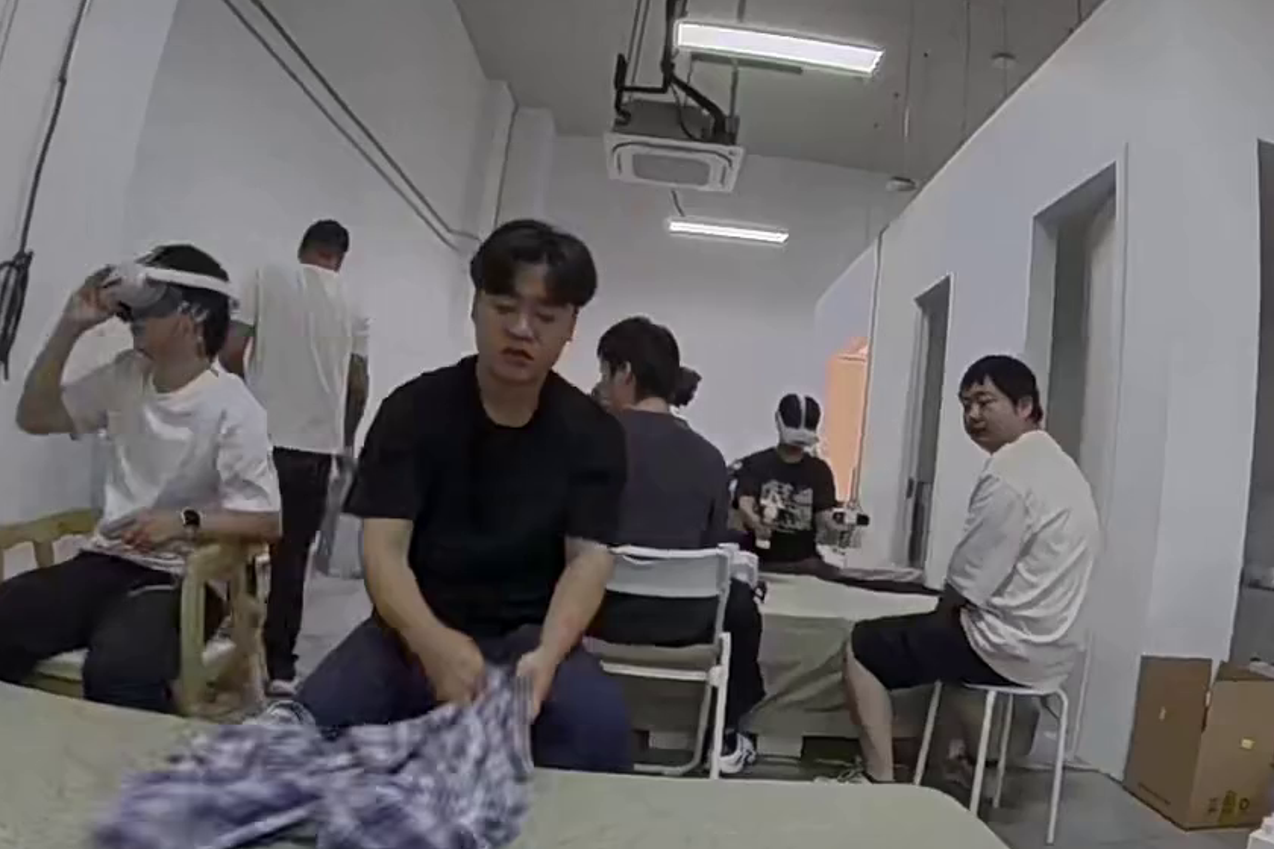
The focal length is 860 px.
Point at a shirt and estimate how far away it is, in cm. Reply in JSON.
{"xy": [495, 502], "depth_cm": 138.6}
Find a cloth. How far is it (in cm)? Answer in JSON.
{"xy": [413, 810], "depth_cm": 77.7}
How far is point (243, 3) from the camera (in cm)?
356.6
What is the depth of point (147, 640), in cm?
131.1
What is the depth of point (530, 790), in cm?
103.4
